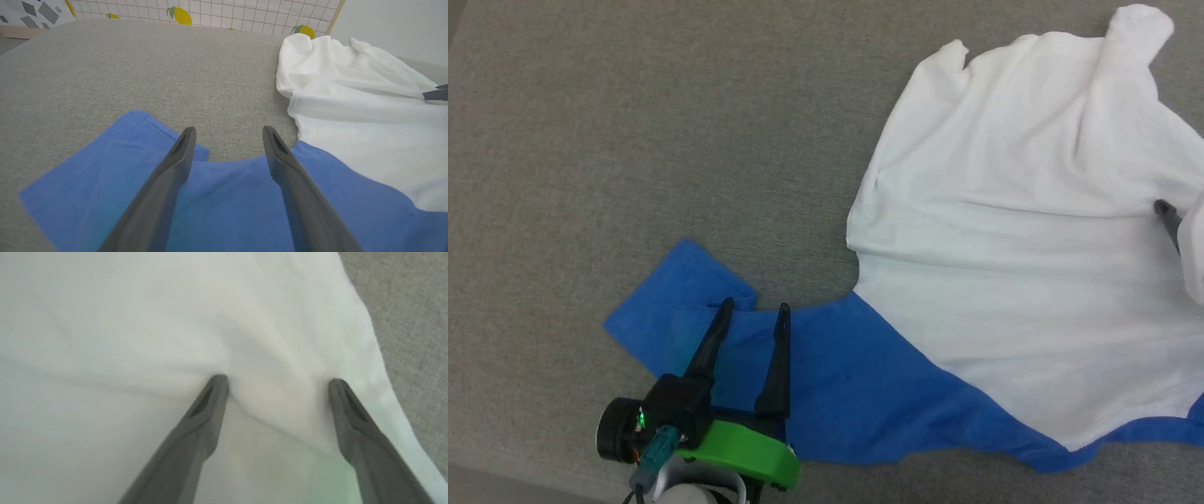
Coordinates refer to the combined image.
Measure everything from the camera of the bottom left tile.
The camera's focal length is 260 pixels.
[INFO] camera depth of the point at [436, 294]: 9.1cm
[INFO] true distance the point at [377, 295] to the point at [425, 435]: 5.8cm
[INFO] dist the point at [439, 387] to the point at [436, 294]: 3.9cm
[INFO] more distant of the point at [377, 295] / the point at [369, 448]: the point at [377, 295]
